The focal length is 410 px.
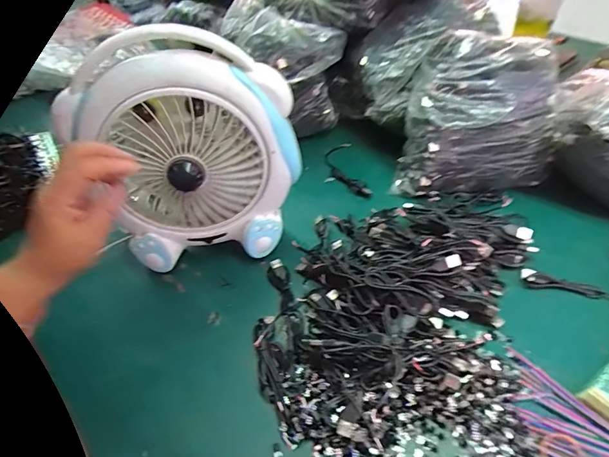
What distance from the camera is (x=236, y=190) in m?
0.500

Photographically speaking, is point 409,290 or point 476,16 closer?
point 409,290

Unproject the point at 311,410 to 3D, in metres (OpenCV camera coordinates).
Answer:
(0.007, 0.176, 0.399)

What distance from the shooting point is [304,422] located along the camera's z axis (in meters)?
0.393

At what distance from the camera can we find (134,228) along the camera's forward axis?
0.515m

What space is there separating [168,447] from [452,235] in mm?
378

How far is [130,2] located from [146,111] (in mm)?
1077

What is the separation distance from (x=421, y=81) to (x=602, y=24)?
1.477m

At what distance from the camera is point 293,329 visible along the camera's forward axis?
0.463 meters

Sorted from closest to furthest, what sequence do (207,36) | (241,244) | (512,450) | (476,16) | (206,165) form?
1. (512,450)
2. (207,36)
3. (206,165)
4. (241,244)
5. (476,16)

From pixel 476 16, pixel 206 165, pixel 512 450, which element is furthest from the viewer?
pixel 476 16

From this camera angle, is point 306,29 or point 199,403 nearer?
point 199,403

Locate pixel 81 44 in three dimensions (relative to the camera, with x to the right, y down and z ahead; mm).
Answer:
(-478, -394, 884)

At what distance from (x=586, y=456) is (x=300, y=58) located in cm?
57.9

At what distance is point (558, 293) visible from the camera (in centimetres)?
47.7

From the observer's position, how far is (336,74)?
2.260ft

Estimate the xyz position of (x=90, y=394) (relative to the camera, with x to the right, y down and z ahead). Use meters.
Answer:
(-0.221, 0.171, 0.427)

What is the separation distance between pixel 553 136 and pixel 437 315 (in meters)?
0.292

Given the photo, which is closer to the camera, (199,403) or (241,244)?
(199,403)

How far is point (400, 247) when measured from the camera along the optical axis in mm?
499

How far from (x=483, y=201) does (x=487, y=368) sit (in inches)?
10.12

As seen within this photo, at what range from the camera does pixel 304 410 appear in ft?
1.311

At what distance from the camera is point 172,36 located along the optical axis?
39.9cm
